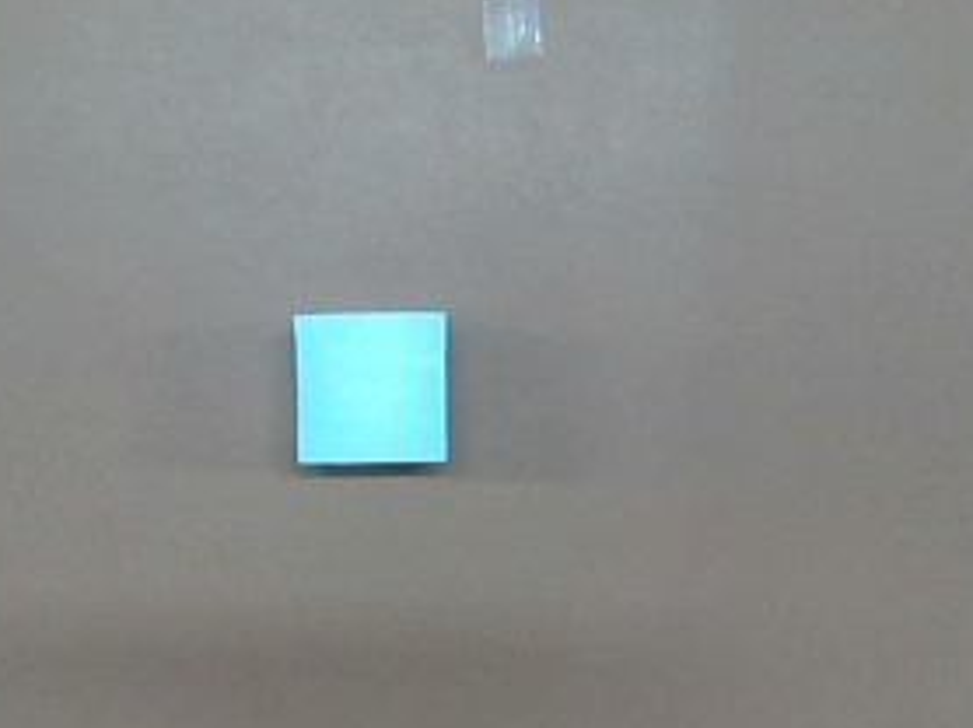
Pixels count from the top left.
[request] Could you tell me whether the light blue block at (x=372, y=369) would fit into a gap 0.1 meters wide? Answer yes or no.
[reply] yes
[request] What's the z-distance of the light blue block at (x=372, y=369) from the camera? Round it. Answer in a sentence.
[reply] It's about 0.56 meters away.
